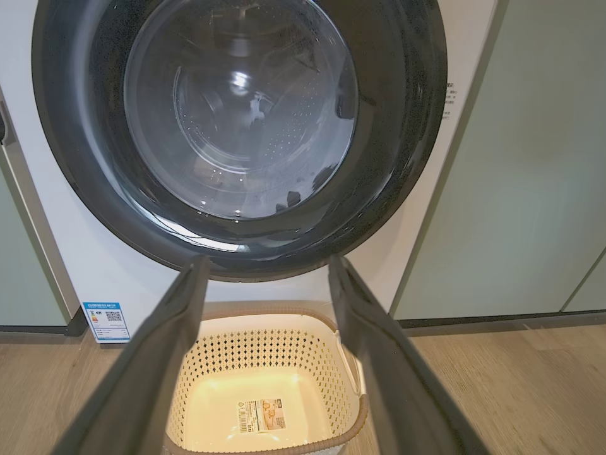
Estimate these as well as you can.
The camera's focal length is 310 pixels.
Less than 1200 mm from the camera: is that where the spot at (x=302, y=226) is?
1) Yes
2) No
1)

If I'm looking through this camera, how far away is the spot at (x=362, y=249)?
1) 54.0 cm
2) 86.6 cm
1)

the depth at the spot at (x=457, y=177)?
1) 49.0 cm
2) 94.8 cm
1)

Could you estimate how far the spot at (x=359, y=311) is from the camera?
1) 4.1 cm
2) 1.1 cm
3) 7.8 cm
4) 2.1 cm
3)

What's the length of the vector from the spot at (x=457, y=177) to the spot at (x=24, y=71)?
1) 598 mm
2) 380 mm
1)

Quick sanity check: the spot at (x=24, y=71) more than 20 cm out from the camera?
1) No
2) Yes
2)

